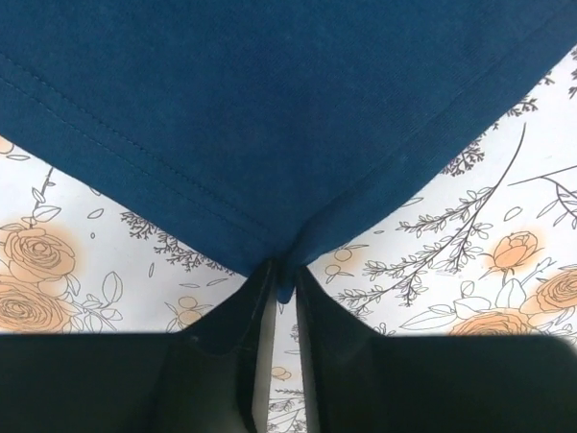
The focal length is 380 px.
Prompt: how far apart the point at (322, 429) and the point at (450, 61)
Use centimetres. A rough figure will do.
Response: Looks like 10 cm.

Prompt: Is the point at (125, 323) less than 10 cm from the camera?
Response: no

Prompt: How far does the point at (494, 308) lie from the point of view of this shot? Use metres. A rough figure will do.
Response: Around 0.17 m.

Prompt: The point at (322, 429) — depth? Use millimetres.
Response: That's 66 mm.

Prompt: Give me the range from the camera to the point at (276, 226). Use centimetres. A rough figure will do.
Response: Estimated at 14 cm.

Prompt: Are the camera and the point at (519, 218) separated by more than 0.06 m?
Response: yes

